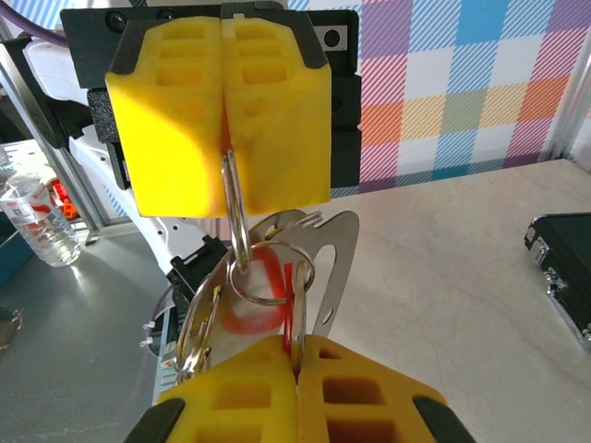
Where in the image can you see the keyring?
[251, 299]

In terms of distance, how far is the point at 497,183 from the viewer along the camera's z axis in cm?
74.0

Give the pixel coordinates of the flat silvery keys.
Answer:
(334, 254)

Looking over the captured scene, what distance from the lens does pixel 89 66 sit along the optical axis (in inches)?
4.75

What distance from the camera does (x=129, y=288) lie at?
0.612 m

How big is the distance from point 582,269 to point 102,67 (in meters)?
0.568

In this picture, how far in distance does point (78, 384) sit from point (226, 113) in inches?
21.63

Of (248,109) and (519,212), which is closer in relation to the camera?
(248,109)

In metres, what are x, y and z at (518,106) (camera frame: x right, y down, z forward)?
(0.477, -0.244, 0.755)

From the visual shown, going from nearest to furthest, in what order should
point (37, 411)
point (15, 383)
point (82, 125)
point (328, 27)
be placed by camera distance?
point (328, 27) → point (82, 125) → point (37, 411) → point (15, 383)

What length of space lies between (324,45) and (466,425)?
43.5 cm

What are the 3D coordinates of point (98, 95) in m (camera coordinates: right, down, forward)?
(-0.068, -0.045, 0.127)

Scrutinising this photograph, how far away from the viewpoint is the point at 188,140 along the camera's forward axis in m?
0.066

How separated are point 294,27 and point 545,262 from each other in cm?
57.4

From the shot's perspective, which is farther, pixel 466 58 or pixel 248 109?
pixel 466 58

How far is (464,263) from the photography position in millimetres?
583

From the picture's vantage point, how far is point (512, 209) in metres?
0.672

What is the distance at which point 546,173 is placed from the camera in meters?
0.749

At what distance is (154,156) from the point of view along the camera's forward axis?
0.074 meters
